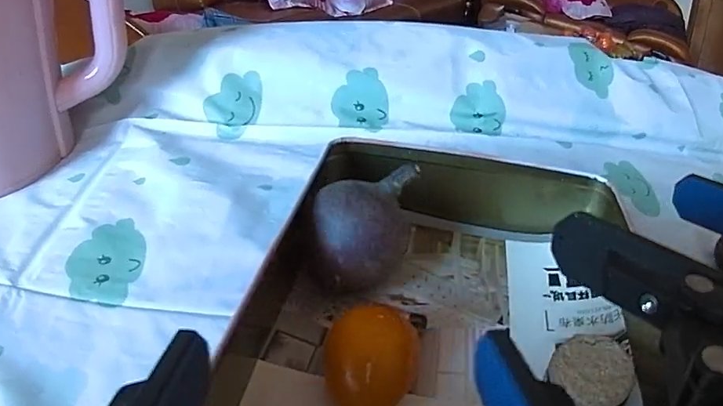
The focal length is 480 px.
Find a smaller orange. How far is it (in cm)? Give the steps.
Position in the image: (372, 369)
Edge pixels: (323, 362), (418, 362)
Span in pixels = 418 − 323 = 95 px
Physical span ≈ 3.2 cm
Depth = focal length × physical span ÷ span in pixels = 480 × 3.2 ÷ 95 = 16.2 cm
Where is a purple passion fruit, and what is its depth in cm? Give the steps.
Position in the image: (358, 240)
Edge pixels: (349, 294), (366, 181)
Span in pixels = √((366 − 349)² + (294 − 181)²) = 114 px
Physical span ≈ 5.0 cm
Depth = focal length × physical span ÷ span in pixels = 480 × 5.0 ÷ 114 = 21.1 cm
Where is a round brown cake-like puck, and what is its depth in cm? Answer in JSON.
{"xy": [590, 373], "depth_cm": 14.1}
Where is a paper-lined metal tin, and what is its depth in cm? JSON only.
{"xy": [464, 181], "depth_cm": 24.4}
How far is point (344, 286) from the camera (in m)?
0.210
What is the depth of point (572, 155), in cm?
33.1
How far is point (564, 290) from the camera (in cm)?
21.4
